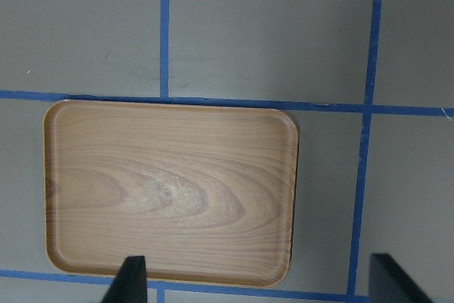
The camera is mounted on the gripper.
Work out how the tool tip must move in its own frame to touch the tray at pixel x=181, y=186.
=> Left by 0.072 m; down by 0.044 m; forward by 0.297 m
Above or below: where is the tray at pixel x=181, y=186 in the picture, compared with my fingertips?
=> Above
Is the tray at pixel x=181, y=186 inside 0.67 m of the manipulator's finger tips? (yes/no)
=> Yes
